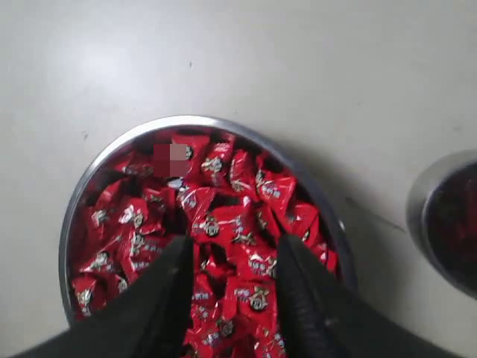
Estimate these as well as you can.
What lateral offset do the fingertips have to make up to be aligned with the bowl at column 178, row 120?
left 3.9cm
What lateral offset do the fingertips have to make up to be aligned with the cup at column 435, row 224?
right 9.1cm
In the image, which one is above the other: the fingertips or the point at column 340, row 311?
the fingertips
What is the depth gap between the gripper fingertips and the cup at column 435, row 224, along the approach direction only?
4.6cm
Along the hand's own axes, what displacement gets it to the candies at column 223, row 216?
left 0.8cm, then down 5.5cm, then forward 13.0cm
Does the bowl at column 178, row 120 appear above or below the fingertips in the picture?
above
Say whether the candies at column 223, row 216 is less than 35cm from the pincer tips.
yes
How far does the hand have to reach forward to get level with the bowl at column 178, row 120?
15.4cm
